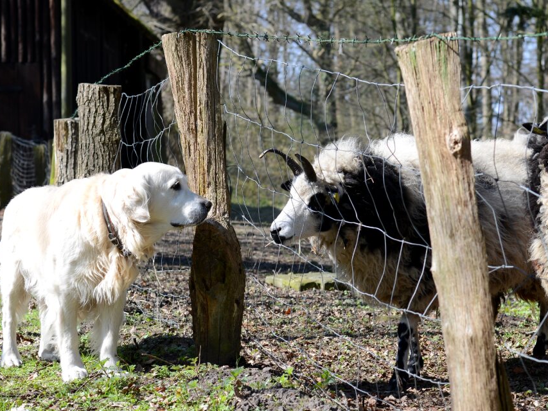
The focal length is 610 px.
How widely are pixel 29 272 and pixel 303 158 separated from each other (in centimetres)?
227

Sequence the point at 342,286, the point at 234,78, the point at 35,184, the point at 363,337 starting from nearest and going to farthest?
the point at 363,337 → the point at 342,286 → the point at 35,184 → the point at 234,78

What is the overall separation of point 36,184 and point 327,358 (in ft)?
39.0

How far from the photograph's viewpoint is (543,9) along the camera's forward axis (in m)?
15.0

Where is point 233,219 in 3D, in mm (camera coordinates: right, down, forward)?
(-986, 336, 14853)

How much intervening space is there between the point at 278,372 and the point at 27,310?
2.27 meters

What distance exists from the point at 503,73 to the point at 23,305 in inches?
770

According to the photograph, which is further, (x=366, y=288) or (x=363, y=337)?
(x=363, y=337)

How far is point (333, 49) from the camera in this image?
60.0ft

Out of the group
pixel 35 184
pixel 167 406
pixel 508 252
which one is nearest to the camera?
pixel 167 406

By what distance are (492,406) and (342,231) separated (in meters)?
2.26

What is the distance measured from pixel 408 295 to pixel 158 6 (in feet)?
48.0

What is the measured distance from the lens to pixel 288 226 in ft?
14.3

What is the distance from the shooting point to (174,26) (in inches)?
649

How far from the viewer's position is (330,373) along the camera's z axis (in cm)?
423

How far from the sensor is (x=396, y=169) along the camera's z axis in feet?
14.2

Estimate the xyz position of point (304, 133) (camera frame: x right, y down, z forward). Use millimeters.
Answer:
(1031, -2467, 20836)

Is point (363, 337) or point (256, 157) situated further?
point (256, 157)

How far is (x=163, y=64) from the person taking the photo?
20335 mm

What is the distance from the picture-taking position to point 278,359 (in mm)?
4508

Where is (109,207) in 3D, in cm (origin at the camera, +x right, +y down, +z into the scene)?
(-112, 1, 413)

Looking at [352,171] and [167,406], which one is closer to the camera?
[167,406]

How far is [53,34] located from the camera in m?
15.8
